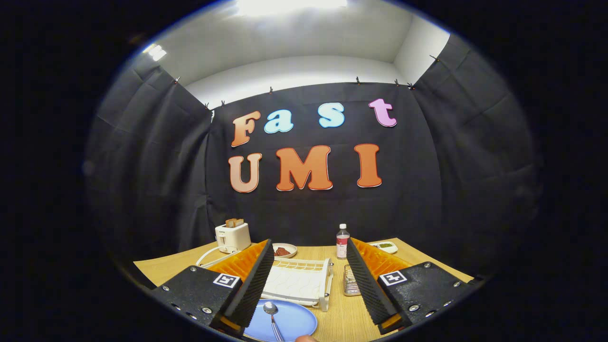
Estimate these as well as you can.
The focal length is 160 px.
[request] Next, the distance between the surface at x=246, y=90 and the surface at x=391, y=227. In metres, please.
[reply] 1.707 metres
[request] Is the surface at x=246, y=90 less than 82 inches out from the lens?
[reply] yes
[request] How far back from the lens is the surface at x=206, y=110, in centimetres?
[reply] 106.2 centimetres
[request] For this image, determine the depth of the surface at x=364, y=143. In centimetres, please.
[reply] 91.1 centimetres
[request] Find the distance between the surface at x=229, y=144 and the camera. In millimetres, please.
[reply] 1059 millimetres
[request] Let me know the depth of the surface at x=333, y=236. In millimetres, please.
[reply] 841 millimetres
